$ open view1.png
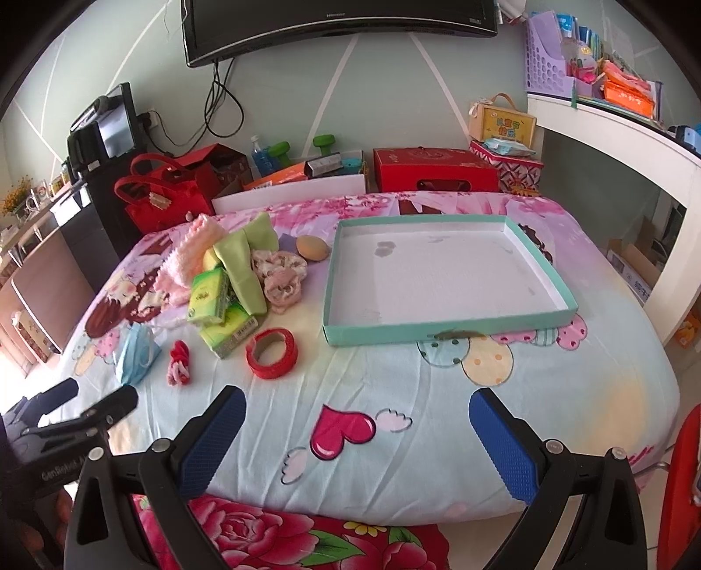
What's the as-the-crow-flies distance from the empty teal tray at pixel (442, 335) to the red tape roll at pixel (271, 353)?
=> 17.9 cm
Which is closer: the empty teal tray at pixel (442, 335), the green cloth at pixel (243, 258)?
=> The empty teal tray
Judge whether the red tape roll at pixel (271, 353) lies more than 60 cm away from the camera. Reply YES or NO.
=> NO
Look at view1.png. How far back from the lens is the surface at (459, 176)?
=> 60.8 cm
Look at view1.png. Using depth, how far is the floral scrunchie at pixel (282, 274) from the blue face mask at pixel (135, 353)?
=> 22.0 cm
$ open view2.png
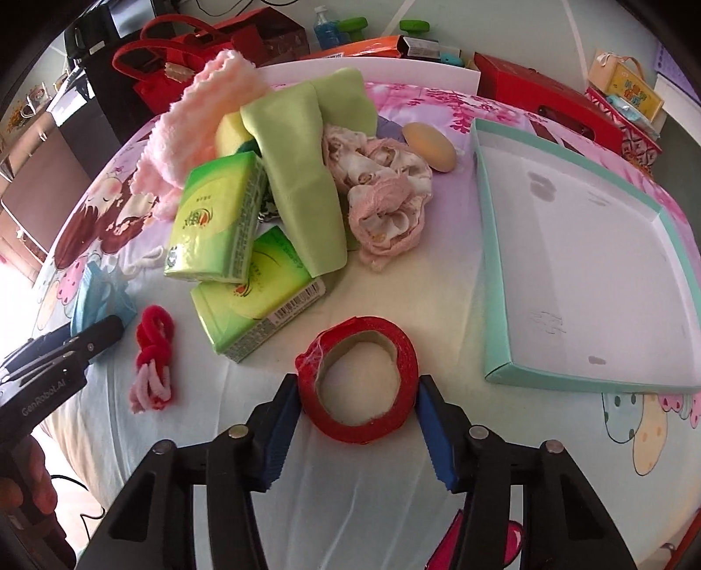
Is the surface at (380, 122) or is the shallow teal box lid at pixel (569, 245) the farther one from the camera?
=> The surface at (380, 122)
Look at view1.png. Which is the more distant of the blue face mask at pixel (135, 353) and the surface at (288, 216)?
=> The surface at (288, 216)
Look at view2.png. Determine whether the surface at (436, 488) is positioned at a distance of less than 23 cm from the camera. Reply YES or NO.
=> YES
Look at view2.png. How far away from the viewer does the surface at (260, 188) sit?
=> 11.6 cm
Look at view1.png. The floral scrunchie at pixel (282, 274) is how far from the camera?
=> 32.0 cm
